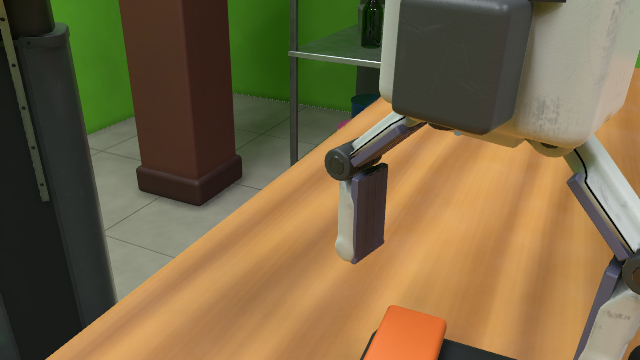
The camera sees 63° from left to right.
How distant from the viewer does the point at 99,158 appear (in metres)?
2.620

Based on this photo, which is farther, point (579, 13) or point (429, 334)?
point (429, 334)

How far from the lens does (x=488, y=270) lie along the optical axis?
335mm

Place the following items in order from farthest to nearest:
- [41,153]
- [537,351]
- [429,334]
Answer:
[41,153]
[537,351]
[429,334]

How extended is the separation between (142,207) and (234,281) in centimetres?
198.4

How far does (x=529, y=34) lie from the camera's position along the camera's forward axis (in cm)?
14.5

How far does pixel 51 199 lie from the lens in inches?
31.50

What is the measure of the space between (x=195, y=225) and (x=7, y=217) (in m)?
1.275

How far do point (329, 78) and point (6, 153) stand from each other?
268.9cm

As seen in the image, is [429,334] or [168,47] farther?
[168,47]

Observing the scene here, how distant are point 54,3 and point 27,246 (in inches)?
84.78

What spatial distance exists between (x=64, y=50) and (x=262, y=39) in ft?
9.110

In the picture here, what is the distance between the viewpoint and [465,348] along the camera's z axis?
23.2 centimetres

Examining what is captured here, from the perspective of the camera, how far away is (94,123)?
9.602 ft

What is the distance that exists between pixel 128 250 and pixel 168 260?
0.558 feet

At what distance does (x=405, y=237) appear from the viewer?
0.369 meters

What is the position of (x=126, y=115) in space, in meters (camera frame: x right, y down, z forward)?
(-1.162, -0.387, 3.136)

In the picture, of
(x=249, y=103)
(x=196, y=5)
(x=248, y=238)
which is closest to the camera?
(x=248, y=238)

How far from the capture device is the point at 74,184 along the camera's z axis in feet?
2.642

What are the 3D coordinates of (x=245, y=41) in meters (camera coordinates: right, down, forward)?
(-0.496, -0.922, 3.477)

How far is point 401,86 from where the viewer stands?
154 mm

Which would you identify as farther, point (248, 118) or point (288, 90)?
point (288, 90)

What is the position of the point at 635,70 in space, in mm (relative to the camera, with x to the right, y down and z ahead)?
(502, -174, 832)
